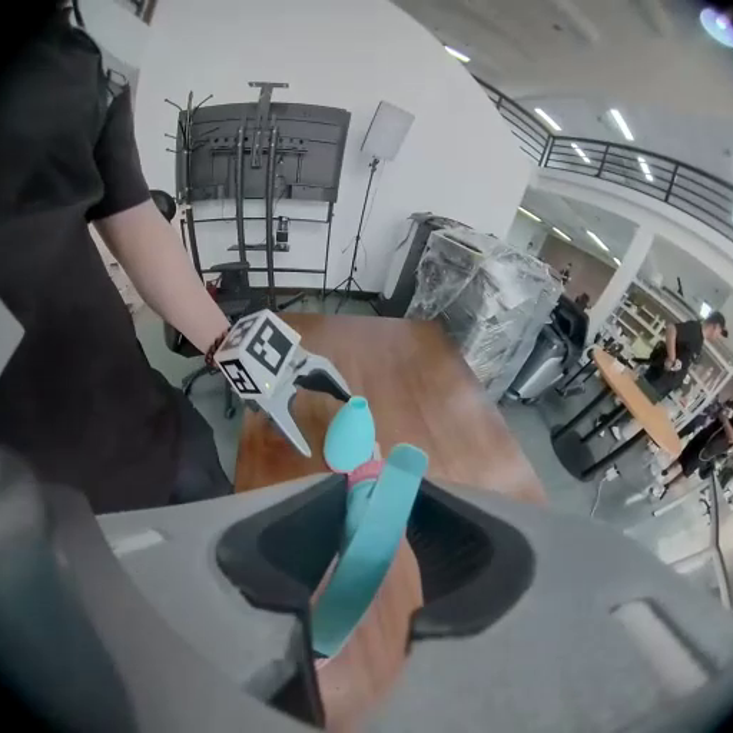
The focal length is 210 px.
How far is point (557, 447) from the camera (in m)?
1.36
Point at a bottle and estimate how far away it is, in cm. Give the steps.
Pixel: (347, 435)
Edges: (325, 435), (374, 435)
Apparent span = 374 - 325 = 49 px
Actual span ≈ 7.1 cm
Depth = focal length * actual span / apparent span = 210 * 7.1 / 49 = 30.4 cm
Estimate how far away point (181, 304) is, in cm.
21.1
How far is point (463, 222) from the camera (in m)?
1.90
